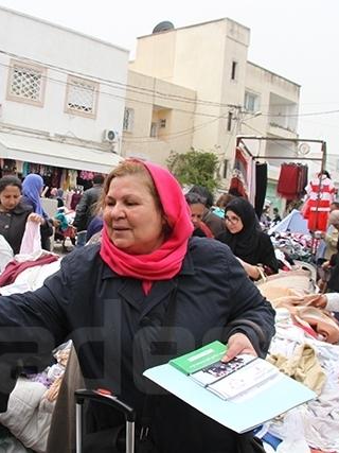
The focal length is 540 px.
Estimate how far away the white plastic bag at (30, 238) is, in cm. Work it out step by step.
Endpoints: (36, 222), (30, 256)
Real size ≈ 34.4 cm
Size in pixels = √((36 - 30)² + (256 - 222)²) = 35 px
Depth = focal length × real size / size in pixels = 540 × 34.4 / 35 = 530.7 cm
